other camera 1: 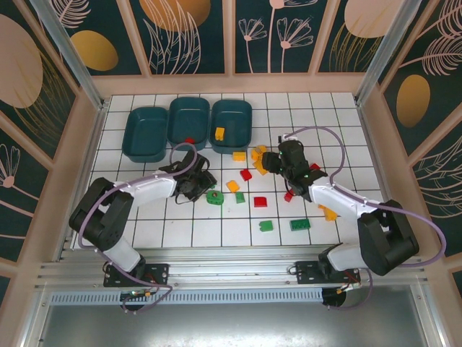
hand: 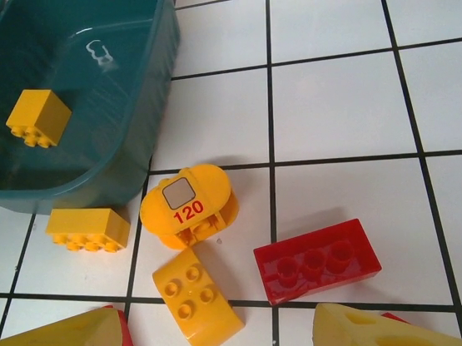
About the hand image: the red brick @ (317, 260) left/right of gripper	right
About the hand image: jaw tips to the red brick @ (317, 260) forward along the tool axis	8 centimeters
